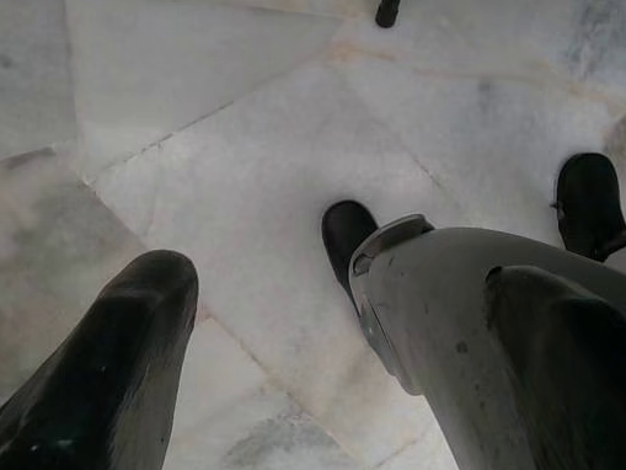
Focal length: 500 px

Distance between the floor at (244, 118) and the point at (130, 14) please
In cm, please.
18.6 centimeters
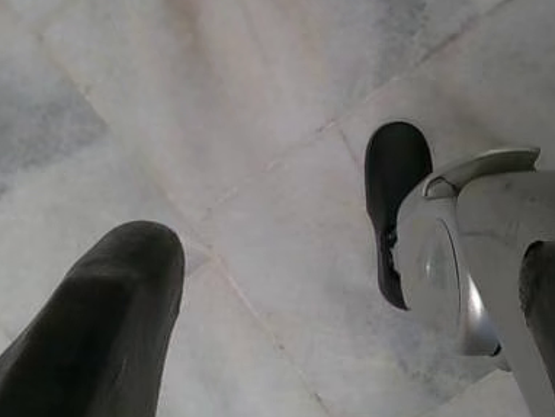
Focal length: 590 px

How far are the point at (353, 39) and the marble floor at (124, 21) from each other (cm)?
24.3 centimeters
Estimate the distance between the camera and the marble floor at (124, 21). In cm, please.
62.9 centimeters
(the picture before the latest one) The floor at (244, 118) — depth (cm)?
61.8 centimeters
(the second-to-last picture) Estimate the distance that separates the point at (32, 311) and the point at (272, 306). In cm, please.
31.4 centimeters
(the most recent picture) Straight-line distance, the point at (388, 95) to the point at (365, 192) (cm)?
10.5 centimeters
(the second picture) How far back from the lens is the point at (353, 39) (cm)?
61.3 centimeters
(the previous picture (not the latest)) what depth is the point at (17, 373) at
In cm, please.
65.4 centimeters
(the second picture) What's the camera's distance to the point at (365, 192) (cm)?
62.8 centimeters
